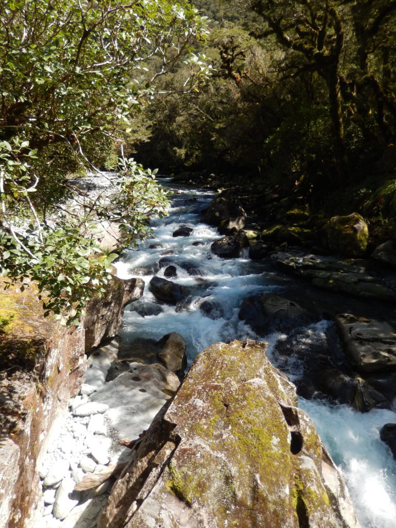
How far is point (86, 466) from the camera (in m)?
4.723
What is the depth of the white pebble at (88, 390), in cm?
653.9
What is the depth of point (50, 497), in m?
4.277
